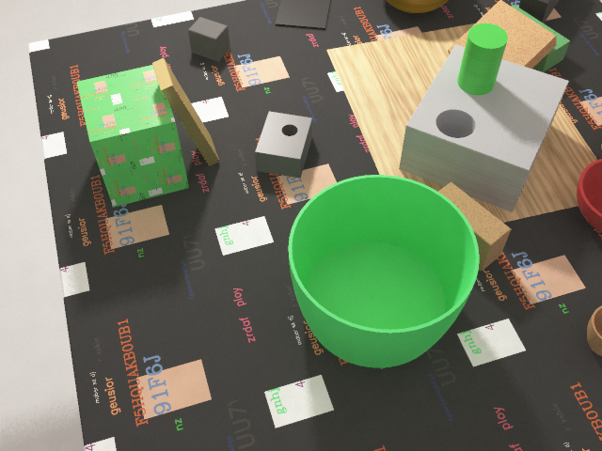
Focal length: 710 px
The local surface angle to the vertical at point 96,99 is 90°.
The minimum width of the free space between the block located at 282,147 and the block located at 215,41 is 14cm.
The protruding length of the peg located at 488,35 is 7cm.
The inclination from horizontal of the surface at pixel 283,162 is 89°.
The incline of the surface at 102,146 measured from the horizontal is 90°.
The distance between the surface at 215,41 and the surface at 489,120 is 37cm.
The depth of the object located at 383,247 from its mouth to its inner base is 10cm.
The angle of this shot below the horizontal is 54°.
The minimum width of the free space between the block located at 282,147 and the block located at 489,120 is 11cm.
